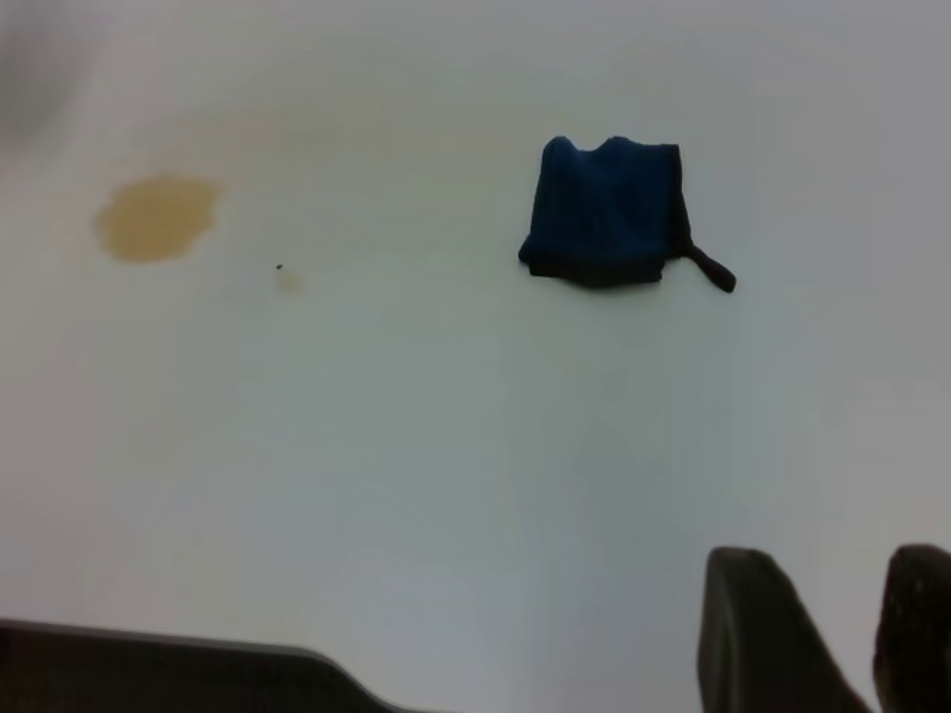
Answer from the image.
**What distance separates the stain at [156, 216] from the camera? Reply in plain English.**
In this image, the depth of the stain at [156, 216] is roughly 62.6 cm.

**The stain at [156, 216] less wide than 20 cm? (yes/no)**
yes

